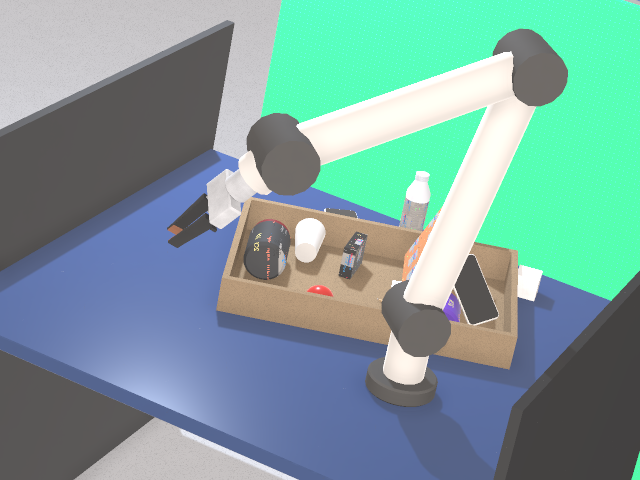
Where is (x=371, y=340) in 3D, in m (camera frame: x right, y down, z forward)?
(0.103, 0.201, 4.091)

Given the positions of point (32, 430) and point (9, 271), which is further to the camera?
point (32, 430)

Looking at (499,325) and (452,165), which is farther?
(452,165)

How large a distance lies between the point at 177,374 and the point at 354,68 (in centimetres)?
128.5

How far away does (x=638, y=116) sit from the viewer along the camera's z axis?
4.597m

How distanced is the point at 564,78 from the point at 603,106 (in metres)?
1.007

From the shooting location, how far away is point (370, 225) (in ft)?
14.465

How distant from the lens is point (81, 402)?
464.0 cm

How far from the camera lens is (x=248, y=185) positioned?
139.02 inches

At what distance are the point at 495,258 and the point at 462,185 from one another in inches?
27.65

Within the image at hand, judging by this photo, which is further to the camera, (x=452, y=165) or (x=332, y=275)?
(x=452, y=165)

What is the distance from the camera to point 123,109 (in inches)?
169.87

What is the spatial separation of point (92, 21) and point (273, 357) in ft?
11.941

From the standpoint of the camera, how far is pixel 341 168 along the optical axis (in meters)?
4.991

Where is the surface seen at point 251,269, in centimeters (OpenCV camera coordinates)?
(-14.2, 6.1, 422.6)

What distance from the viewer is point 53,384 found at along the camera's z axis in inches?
176.21

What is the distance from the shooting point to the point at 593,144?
4.669 m
